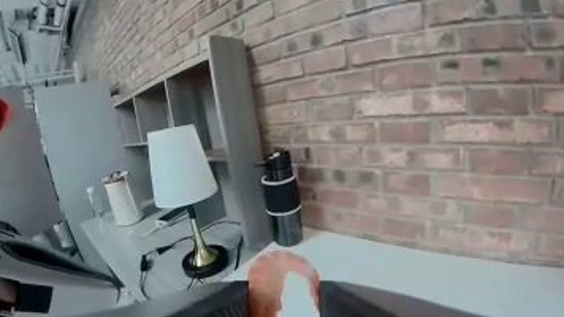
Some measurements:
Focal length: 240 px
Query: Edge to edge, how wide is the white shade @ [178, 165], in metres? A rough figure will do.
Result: 0.13 metres.
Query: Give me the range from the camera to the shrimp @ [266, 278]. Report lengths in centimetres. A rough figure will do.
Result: 12 centimetres.
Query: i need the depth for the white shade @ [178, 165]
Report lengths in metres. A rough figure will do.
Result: 0.51 metres.
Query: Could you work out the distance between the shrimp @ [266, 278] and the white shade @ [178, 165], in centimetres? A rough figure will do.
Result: 46 centimetres.
